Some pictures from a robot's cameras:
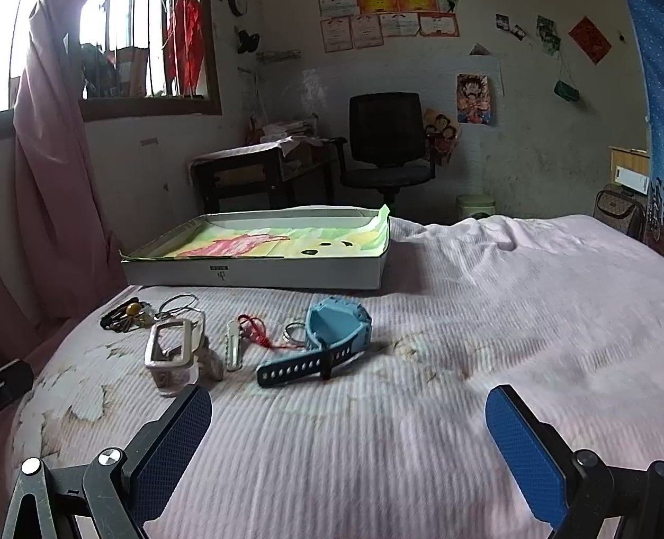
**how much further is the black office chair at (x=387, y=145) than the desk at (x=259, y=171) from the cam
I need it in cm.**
70.8

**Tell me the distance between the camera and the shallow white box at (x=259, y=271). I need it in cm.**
35.1

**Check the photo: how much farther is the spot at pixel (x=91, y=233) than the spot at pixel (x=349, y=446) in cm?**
47.1

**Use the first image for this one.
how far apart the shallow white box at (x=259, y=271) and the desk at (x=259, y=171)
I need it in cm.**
95.7

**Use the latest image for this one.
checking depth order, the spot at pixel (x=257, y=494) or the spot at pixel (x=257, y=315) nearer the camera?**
spot at pixel (x=257, y=494)

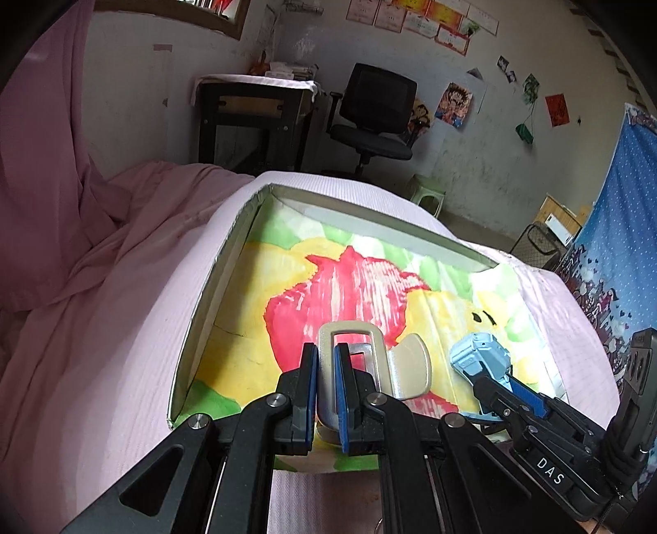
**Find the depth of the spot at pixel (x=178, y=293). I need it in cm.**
20.0

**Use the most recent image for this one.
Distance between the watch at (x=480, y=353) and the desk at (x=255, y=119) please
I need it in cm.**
90.4

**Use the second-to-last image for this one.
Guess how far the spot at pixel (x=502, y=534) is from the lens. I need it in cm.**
9.5

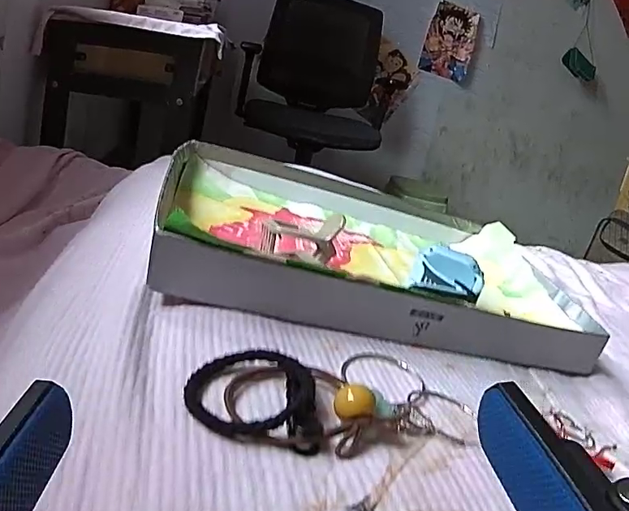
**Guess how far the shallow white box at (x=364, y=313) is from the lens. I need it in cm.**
29.1

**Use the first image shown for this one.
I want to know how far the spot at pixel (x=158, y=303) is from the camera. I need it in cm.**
33.7

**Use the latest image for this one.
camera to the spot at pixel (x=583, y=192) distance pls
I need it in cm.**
262.5

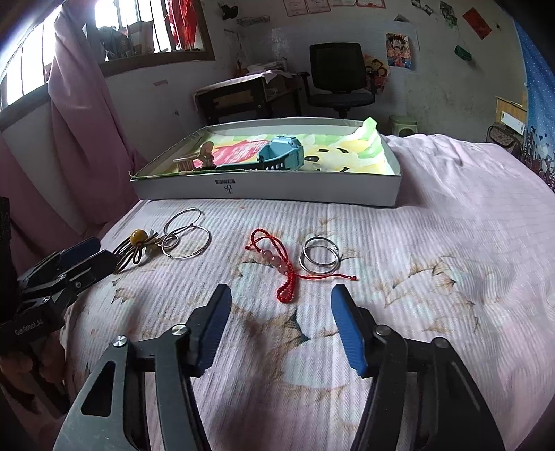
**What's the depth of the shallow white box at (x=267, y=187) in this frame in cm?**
21.4

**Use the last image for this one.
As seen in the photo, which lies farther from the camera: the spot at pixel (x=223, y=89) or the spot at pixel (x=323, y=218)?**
spot at pixel (x=223, y=89)

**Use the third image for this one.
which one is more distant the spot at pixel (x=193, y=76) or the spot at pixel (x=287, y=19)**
spot at pixel (x=287, y=19)

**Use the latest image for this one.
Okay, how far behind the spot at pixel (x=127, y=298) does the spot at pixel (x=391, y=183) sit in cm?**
4.9

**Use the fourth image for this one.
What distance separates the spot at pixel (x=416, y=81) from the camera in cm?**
134.5

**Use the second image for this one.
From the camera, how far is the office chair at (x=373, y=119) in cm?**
141.9

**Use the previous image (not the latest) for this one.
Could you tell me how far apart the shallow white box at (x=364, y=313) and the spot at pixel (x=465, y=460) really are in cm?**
11.2

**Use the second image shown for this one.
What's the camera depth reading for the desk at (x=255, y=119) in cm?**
71.0

